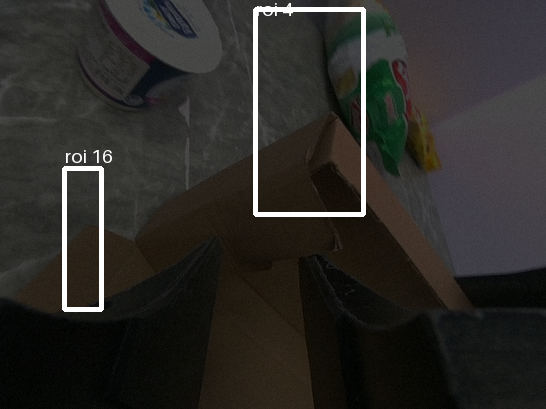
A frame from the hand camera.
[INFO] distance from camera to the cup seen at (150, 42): 6 inches
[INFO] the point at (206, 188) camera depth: 6 inches
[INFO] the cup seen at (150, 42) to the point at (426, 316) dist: 7 inches
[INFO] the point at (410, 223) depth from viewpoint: 6 inches
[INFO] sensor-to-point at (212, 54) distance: 8 inches
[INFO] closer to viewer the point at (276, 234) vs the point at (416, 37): the point at (276, 234)
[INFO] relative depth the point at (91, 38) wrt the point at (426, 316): 6 inches
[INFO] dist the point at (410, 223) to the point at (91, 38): 7 inches
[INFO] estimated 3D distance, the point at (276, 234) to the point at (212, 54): 5 inches
